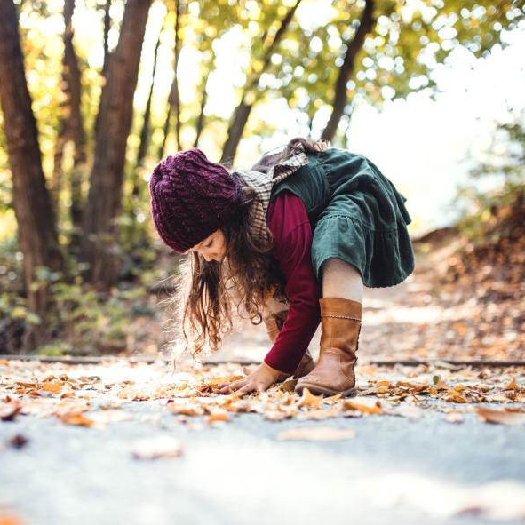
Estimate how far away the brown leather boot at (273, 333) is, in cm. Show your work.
Edges: (271, 314), (305, 375)
Physical size ≈ 34.0 cm
Apparent size = √((305 − 271)² + (375 − 314)²) = 70 px
Focal length ≈ 610 px
Depth = focal length × physical size ÷ apparent size = 610 × 34.0 ÷ 70 = 296.3 cm
